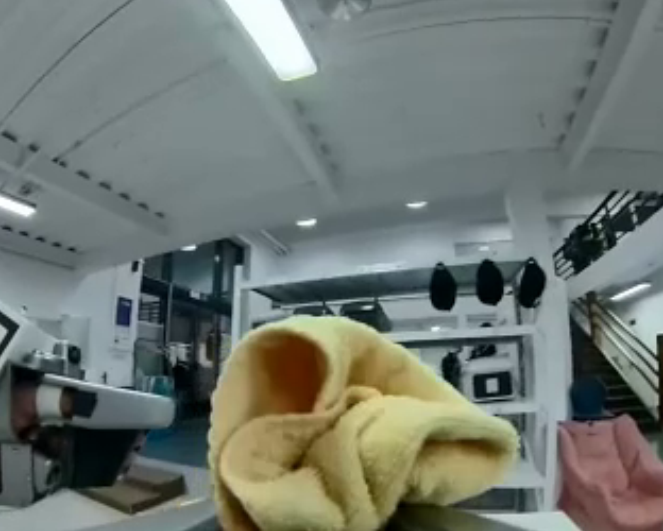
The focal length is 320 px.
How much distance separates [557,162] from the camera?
7.707ft

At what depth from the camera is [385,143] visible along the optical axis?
249.5cm

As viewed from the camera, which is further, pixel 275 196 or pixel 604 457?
pixel 275 196

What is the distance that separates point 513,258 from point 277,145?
186.7 centimetres

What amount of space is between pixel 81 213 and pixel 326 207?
2.761m

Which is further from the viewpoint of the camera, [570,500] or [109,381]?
[109,381]

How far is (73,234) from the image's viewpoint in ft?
11.612

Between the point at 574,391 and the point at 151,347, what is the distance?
250.08 inches

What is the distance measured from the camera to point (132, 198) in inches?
117.40

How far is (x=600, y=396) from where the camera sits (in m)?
2.639

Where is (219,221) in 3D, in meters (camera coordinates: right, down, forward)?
(-1.161, -0.482, 3.299)

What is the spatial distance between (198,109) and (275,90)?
2.060 feet

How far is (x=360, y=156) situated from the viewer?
264.2 cm

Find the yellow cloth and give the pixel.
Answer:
(328, 487)

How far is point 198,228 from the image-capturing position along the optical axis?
133.13 inches

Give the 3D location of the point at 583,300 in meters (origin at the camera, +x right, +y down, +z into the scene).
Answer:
(5.010, 0.482, 5.438)

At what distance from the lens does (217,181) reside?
2.889m

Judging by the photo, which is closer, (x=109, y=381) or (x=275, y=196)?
(x=275, y=196)
